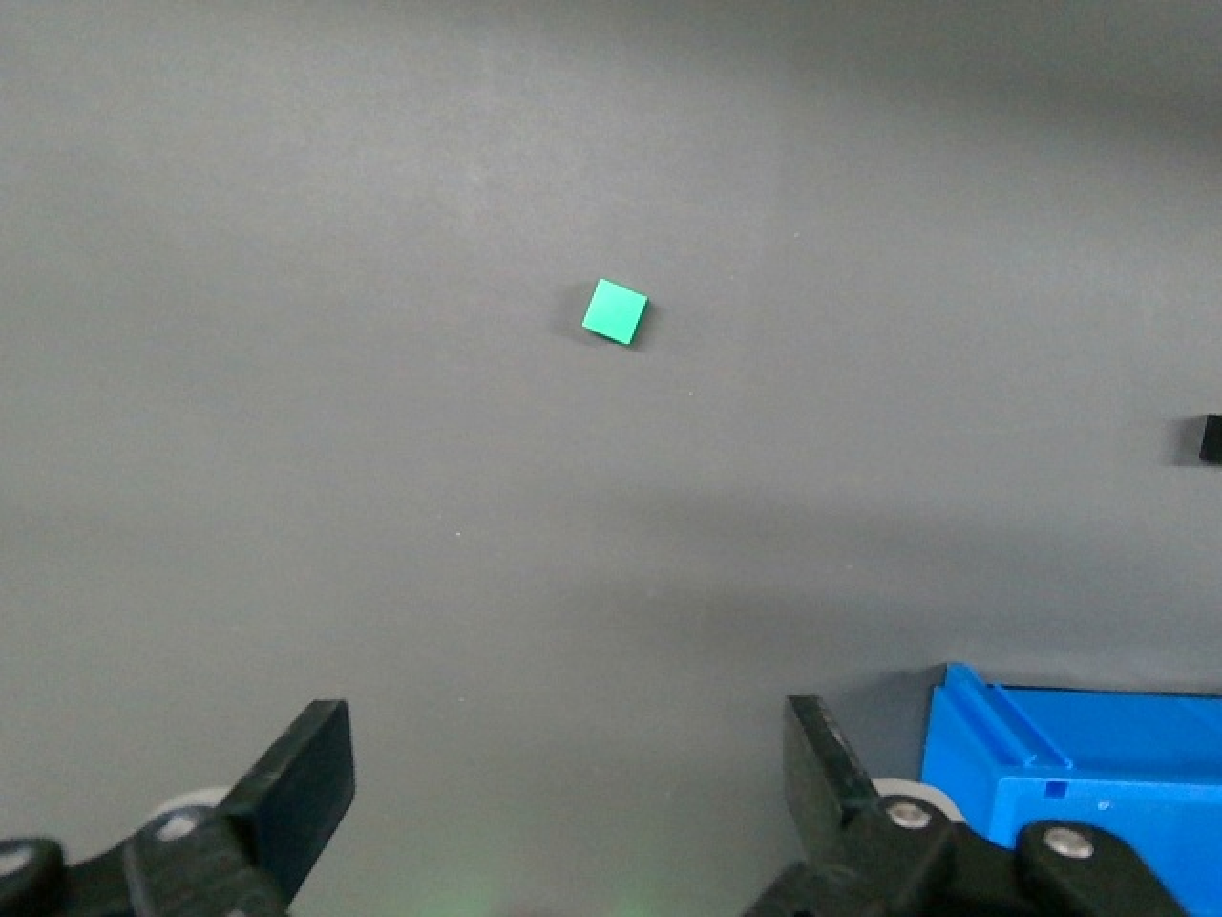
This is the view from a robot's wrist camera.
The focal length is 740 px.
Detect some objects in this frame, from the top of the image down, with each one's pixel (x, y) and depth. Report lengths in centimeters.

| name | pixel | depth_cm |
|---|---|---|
| green cube | [615, 312] | 52.2 |
| blue plastic bin | [1146, 770] | 47.5 |

